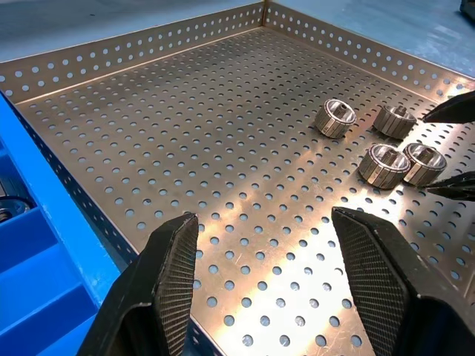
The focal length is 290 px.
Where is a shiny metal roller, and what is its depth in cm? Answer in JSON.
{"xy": [427, 161], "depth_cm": 26.6}
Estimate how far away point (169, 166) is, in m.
0.249
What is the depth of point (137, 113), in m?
0.293
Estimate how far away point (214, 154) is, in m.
0.263
